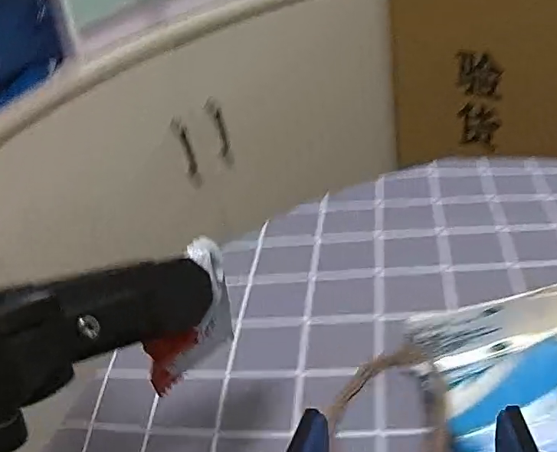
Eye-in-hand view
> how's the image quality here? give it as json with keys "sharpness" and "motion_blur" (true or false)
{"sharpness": "soft", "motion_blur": true}
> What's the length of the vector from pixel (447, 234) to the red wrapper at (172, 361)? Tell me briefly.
7.6 inches
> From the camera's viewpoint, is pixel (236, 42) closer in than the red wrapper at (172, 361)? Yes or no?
no
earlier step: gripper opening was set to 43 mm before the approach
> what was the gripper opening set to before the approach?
43 mm
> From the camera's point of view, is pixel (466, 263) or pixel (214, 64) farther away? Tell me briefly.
Pixel (214, 64), it's more distant.
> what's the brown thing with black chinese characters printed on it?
looks like a cardboard box
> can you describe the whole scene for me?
a black robot arm or gripper reaches in from the left, with a small red and whitish wrapper at its tip, over a grey surface with a white grid. a blue and white package and a thin brown loop sit toward the lower right. behind them are pale cabinets with dark handles and a brown panel with black chinese characters.
